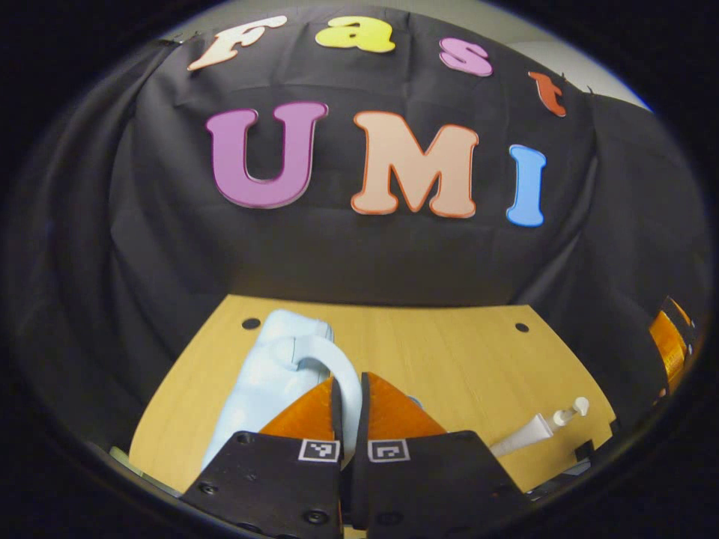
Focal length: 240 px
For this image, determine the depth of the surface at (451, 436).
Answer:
That's 2.5 in.
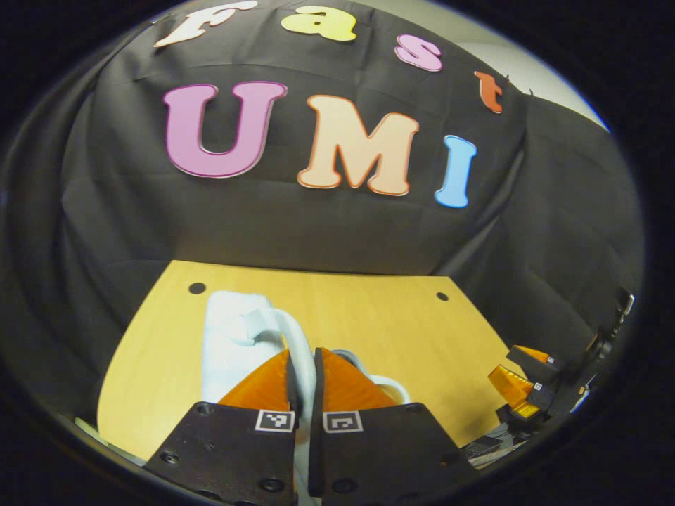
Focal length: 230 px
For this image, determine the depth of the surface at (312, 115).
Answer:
That's 17.8 in.
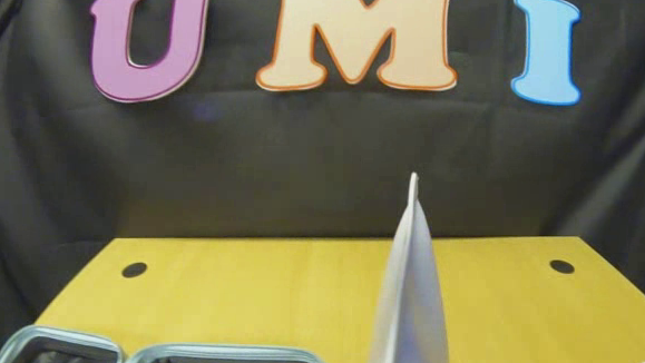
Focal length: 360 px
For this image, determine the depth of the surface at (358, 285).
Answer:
That's 21.7 in.
